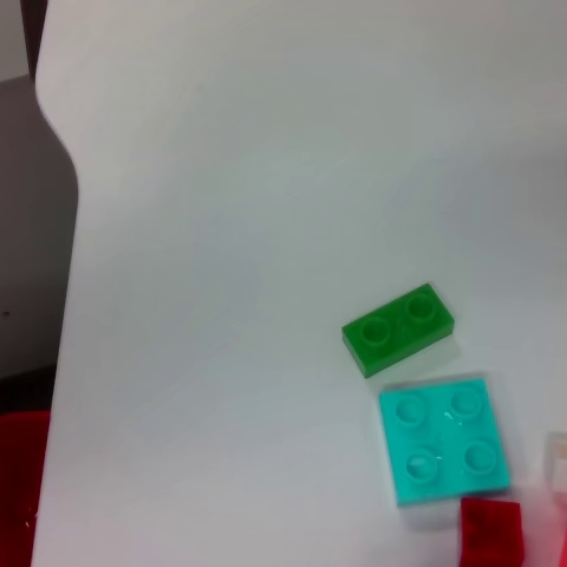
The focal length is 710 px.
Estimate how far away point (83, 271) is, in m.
0.250
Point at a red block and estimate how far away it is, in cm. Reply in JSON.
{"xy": [491, 522], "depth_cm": 19.1}
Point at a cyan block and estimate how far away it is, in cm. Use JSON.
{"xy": [440, 425], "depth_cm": 20.2}
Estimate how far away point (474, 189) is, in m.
0.246
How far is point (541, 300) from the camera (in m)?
0.225
